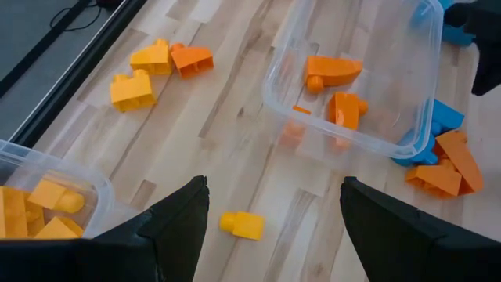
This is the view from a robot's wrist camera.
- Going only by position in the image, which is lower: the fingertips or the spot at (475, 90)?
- the fingertips
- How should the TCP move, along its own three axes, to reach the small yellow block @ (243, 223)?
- left: 0.024 metres, down: 0.162 metres and forward: 0.187 metres
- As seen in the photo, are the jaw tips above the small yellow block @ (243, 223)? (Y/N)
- Y
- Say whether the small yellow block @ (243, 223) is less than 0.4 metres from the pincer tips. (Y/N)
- Y
